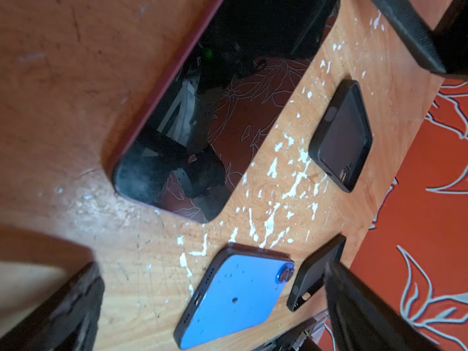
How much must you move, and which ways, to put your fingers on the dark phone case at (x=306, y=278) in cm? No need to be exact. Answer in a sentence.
The dark phone case at (x=306, y=278) is 13 centimeters to the right, 20 centimeters down and 14 centimeters forward.
